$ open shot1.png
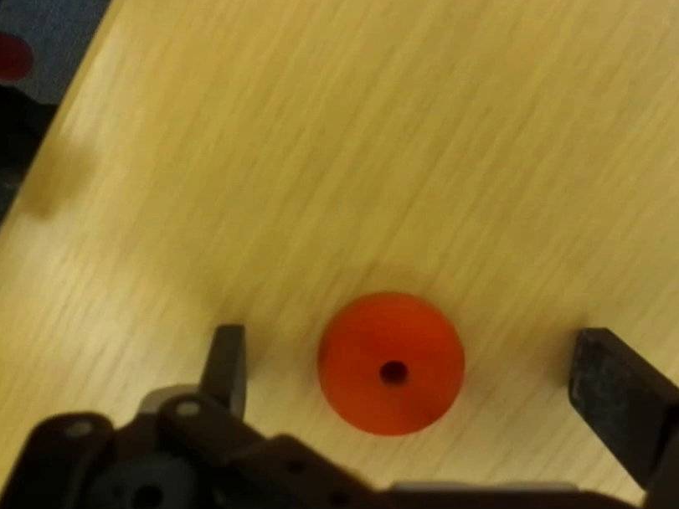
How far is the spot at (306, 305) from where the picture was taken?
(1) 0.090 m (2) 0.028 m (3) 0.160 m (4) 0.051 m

3

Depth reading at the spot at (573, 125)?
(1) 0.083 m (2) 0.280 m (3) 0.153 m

3

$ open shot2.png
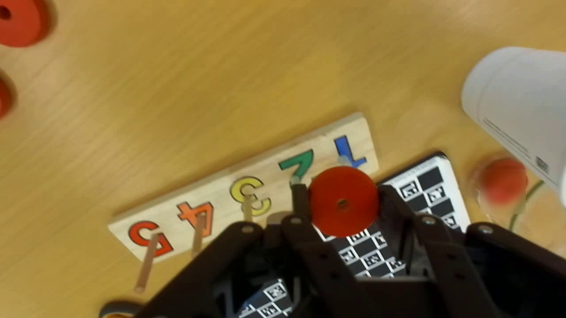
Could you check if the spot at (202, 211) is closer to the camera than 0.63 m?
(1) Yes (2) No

1

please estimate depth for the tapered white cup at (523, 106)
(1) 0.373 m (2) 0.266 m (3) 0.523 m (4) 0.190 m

4

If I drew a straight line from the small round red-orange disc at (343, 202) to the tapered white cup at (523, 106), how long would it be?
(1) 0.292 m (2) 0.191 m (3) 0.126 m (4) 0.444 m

3

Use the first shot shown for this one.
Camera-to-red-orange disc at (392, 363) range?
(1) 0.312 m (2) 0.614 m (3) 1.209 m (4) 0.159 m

4

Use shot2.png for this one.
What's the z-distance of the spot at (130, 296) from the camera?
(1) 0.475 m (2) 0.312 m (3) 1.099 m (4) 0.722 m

2

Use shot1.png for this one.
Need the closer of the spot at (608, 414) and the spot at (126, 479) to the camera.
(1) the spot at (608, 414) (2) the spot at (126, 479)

2

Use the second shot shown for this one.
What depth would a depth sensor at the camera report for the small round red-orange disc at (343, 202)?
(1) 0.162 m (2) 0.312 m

1

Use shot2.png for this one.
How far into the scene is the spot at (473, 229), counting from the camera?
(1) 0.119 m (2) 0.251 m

1

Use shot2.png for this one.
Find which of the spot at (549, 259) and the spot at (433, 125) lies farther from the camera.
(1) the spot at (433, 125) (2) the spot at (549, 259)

1

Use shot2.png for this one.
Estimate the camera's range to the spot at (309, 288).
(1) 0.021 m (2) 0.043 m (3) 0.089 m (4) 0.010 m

3

